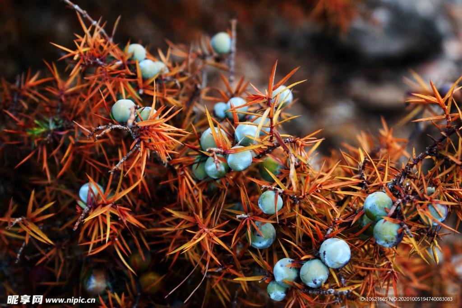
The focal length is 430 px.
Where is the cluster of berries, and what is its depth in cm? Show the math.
Position in the image: (391, 228)
Edge pixels: (358, 222), (447, 213)
Size in pixels = sqrt((447 - 358)**2 + (222 - 213)**2) = 89 px
True size ~ 2.3 cm
Distance = focal length * true size / size in pixels = 430 * 2.3 / 89 = 11.1 cm
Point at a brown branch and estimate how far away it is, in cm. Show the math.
Position in the image: (233, 51)
Edge pixels: (231, 85), (233, 19)
Size in pixels = sqrt((233 - 231)**2 + (85 - 19)**2) = 66 px
True size ~ 2.5 cm
Distance = focal length * true size / size in pixels = 430 * 2.5 / 66 = 16.3 cm
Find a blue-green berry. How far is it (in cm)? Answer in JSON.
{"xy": [334, 252], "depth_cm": 11.0}
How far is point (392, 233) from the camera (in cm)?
10.9
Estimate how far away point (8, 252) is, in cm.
15.2
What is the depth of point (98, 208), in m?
0.121
